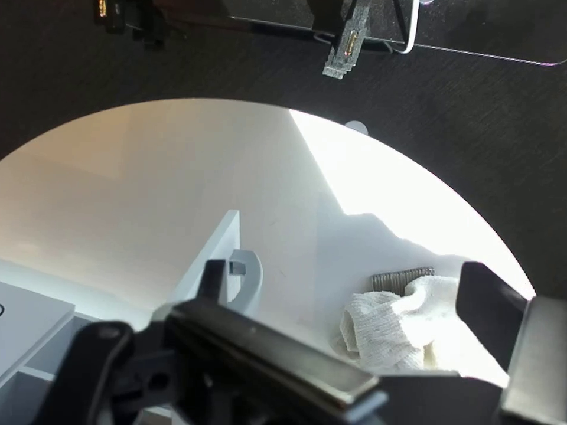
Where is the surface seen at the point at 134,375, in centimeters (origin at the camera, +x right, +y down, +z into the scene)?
(-3.5, 3.8, 10.0)

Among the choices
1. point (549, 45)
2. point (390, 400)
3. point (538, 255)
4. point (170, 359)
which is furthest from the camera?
point (538, 255)

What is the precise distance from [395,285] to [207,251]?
0.34 metres

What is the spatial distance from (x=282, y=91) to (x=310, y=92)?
0.08m

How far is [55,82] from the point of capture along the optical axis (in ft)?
4.16

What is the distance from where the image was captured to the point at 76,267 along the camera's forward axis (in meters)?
0.60

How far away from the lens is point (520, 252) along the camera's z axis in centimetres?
136.1

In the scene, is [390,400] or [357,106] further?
[357,106]

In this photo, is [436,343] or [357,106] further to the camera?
[357,106]

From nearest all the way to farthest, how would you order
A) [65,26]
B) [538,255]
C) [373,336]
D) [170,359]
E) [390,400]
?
[390,400], [170,359], [373,336], [65,26], [538,255]

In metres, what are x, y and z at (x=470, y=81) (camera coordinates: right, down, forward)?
(0.518, -0.364, 1.233)

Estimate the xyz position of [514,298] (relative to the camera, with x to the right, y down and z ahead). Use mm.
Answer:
(71, 27, 137)

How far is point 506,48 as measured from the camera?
399mm

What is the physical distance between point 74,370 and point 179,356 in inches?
1.13

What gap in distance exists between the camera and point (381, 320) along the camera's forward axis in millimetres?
527

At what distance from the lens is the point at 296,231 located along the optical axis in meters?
0.57

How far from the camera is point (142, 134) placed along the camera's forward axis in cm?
54.5

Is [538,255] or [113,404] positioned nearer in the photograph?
[113,404]

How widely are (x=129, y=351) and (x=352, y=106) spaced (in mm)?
1240

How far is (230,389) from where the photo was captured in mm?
93

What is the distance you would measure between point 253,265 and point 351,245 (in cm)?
26.5

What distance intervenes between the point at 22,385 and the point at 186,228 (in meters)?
0.25

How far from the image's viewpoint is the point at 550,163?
1.28 metres
